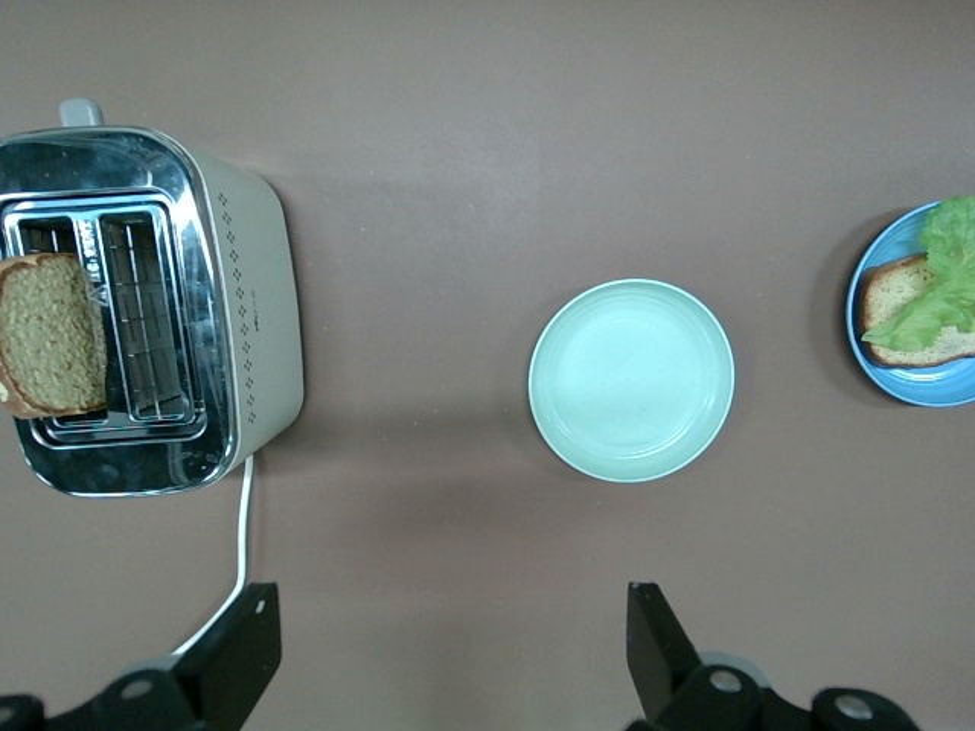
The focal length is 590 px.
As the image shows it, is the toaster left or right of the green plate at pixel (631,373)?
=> left
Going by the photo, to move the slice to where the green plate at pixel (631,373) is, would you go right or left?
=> right
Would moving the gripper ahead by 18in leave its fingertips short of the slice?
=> no
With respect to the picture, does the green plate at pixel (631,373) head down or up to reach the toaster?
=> up
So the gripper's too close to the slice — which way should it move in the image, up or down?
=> down
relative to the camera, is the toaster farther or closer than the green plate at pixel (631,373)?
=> closer
